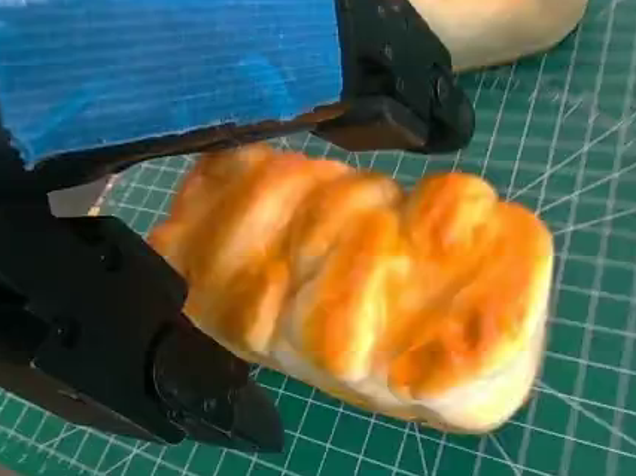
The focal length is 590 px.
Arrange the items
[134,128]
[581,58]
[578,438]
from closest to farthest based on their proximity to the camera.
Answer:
[134,128] → [578,438] → [581,58]

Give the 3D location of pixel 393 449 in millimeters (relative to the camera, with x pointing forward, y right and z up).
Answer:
(153, 20, -55)

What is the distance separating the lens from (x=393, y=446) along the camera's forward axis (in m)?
0.153

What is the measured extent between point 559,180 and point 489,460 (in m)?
0.084

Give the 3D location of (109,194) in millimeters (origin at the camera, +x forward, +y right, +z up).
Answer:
(240, -85, 18)

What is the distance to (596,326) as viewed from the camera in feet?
0.491

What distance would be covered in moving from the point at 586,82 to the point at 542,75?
0.048 ft

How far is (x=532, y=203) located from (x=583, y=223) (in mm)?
16

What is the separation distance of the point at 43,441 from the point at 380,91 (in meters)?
0.158

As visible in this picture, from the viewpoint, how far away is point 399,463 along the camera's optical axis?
151mm

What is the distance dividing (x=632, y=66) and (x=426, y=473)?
14.4 centimetres

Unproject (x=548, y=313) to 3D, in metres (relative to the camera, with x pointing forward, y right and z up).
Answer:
(0.156, 0.062, -0.020)

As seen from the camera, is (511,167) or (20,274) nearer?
(20,274)

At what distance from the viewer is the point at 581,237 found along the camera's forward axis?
163 millimetres

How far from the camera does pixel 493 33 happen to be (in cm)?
18.5

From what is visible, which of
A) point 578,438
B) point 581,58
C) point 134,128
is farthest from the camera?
point 581,58

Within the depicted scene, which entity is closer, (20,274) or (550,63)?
(20,274)

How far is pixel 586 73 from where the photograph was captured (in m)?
0.190

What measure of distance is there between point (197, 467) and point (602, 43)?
189 mm

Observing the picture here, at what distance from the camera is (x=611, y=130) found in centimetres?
17.6

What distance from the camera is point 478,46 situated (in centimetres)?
18.9

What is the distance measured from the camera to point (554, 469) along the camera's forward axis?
0.137m
